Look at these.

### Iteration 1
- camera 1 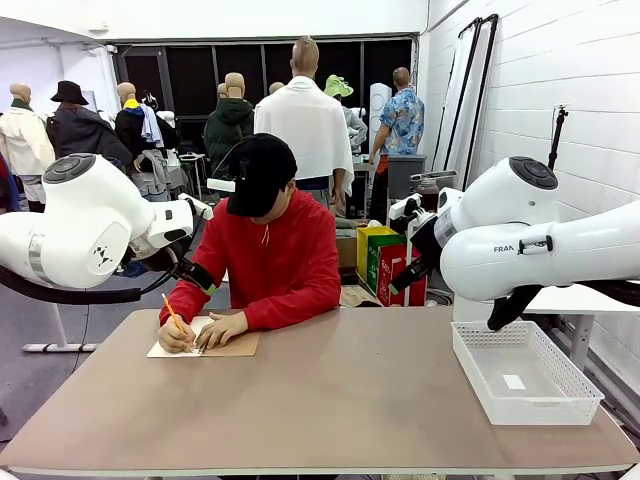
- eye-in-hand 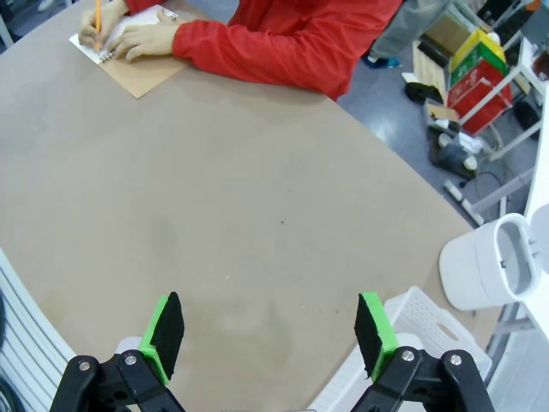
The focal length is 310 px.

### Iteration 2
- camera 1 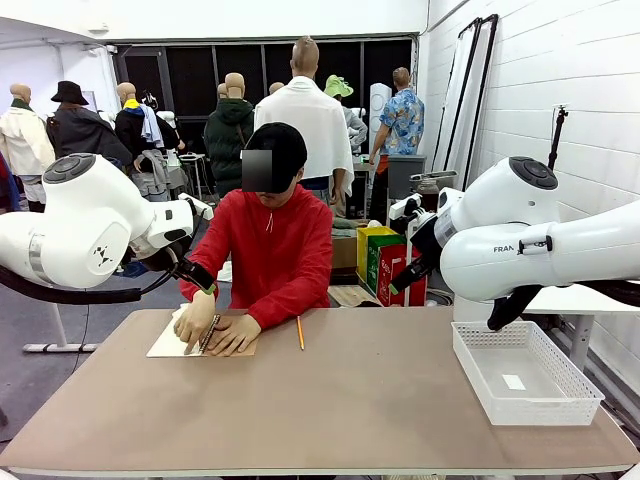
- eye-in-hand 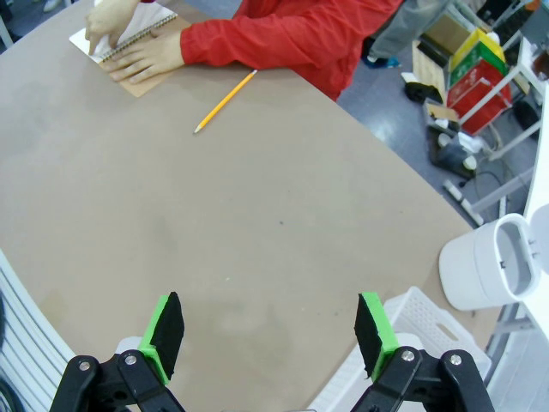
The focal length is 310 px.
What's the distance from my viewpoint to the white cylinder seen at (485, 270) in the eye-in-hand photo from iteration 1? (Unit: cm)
37.2 centimeters
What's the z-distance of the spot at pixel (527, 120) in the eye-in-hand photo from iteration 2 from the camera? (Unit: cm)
214.0 centimeters
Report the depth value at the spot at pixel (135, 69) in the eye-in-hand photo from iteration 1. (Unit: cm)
49.8 centimeters
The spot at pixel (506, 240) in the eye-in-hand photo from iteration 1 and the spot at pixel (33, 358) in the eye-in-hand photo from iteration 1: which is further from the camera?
The spot at pixel (506, 240) in the eye-in-hand photo from iteration 1
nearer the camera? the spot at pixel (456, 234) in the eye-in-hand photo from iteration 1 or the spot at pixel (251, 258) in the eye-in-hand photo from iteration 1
The spot at pixel (251, 258) in the eye-in-hand photo from iteration 1
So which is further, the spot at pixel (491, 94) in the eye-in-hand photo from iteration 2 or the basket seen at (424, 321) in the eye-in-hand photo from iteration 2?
The spot at pixel (491, 94) in the eye-in-hand photo from iteration 2
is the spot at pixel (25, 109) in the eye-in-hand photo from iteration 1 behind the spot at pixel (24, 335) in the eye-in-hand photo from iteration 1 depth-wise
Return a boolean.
True
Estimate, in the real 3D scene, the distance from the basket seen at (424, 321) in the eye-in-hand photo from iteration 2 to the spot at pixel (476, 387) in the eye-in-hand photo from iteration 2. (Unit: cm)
38.9 centimeters
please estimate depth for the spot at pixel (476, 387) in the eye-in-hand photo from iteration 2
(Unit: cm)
6.8 centimeters
